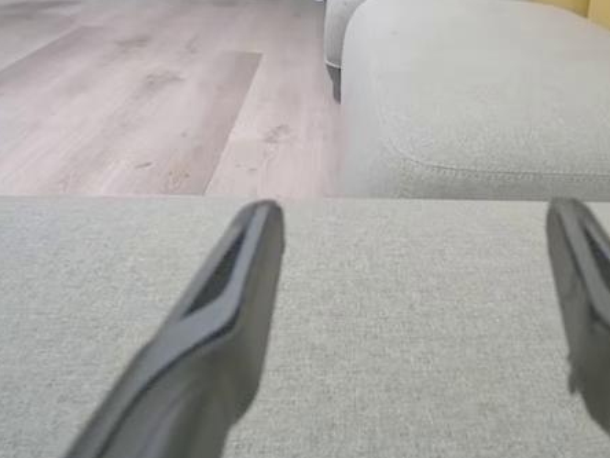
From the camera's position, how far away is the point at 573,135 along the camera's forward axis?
2.165ft

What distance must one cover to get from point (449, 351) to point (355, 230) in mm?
133

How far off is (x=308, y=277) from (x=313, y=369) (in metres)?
0.077

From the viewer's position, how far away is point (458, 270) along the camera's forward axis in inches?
14.28

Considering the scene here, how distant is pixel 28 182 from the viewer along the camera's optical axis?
4.446 feet

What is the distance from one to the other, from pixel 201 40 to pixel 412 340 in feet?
7.676

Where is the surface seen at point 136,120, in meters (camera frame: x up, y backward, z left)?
(0.269, -1.702, 0.405)

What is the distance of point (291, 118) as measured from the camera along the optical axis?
174.6cm

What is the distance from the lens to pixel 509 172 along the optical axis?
0.626 m

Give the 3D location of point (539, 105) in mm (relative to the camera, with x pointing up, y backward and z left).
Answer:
(138, -716, -262)

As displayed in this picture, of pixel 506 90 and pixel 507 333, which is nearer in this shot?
pixel 507 333

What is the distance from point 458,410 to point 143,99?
170.4cm

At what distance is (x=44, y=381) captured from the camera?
29.4 cm

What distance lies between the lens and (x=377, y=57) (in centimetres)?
101.1

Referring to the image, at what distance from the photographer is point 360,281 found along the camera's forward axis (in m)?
0.354

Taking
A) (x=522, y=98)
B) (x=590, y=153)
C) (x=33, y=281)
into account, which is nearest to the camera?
(x=33, y=281)

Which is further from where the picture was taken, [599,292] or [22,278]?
[22,278]

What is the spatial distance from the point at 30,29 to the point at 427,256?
99.52 inches

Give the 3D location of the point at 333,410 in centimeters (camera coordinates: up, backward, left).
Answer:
(-7.1, -27.2, -1.2)

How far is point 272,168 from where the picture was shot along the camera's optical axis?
1.458 m

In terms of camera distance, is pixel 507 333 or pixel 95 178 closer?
pixel 507 333

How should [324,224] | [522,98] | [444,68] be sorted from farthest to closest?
[444,68] → [522,98] → [324,224]

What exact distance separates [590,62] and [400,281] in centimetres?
68.9
